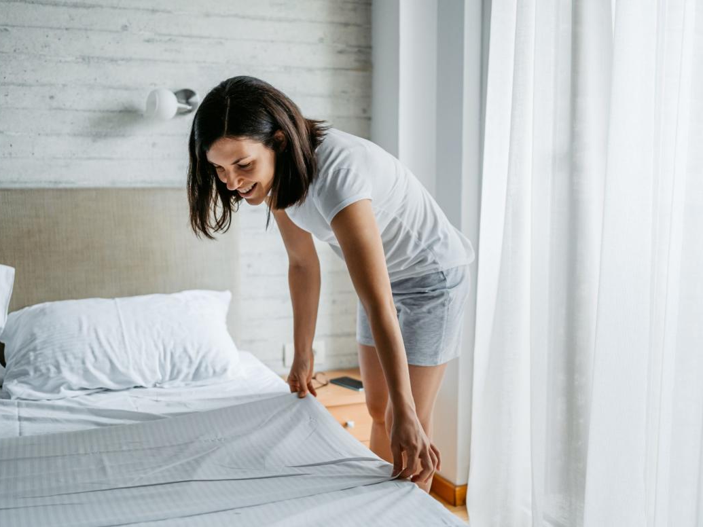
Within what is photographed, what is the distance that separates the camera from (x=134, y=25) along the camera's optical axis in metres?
2.59

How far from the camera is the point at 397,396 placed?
1284 millimetres

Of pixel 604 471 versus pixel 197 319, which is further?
pixel 197 319

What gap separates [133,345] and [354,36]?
1.59 metres

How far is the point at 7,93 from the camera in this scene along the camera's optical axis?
246cm

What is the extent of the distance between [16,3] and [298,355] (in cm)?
170

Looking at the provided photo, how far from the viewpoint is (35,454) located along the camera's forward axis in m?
1.54

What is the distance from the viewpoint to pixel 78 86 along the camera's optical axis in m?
2.54

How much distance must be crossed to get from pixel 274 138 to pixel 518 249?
0.99 meters

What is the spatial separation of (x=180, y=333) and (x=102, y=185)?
0.70 meters

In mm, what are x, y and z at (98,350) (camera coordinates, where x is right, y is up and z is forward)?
(-817, -279, 2204)

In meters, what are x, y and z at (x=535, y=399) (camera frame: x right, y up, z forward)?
(0.54, -0.40, 2.00)

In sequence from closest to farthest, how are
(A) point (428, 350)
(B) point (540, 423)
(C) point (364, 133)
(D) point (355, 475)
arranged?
(D) point (355, 475), (A) point (428, 350), (B) point (540, 423), (C) point (364, 133)

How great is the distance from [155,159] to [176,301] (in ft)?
1.94

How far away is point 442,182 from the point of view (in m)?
2.58

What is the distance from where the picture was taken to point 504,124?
7.37 ft

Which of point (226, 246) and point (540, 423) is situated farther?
point (226, 246)

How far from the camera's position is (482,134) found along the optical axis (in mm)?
2452

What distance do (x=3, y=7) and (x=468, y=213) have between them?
1816mm

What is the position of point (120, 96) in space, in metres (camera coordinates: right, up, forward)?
(-0.88, 0.64, 2.60)

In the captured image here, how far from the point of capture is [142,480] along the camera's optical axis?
4.59 feet

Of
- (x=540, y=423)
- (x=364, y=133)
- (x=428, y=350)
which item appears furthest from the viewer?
(x=364, y=133)

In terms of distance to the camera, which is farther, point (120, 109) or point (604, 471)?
point (120, 109)
